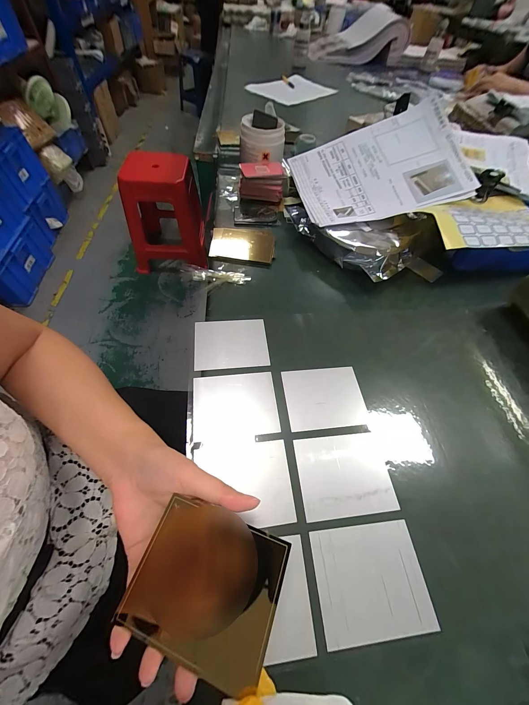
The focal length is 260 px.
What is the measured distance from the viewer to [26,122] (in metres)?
1.40

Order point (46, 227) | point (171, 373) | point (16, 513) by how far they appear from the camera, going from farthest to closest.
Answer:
1. point (46, 227)
2. point (171, 373)
3. point (16, 513)

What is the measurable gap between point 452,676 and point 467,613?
0.150 feet

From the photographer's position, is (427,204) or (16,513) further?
(427,204)

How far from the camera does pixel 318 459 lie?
11.34 inches

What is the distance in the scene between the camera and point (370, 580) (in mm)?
234

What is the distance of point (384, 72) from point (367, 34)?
16.9cm

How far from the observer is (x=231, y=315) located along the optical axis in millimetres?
382

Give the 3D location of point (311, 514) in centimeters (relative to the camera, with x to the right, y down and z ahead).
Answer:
(4.7, 16.2, 25.8)

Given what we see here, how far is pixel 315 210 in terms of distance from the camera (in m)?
0.47

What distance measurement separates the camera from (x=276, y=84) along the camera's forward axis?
1.00 m

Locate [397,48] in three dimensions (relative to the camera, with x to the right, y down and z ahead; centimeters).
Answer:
(61.3, -139.9, 118.4)

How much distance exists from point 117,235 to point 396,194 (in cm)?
172.3

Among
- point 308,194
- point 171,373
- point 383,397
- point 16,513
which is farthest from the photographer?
point 171,373

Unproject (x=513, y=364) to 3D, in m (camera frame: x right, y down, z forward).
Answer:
(0.363, 0.018, 0.375)

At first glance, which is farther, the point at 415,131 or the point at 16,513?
the point at 415,131

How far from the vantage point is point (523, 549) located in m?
0.25

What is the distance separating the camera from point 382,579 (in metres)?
0.23

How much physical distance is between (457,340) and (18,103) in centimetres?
228.7

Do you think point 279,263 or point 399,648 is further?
point 279,263

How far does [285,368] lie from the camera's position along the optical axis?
13.53 inches

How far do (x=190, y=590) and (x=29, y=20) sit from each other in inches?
101.61

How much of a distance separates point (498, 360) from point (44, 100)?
2.44m
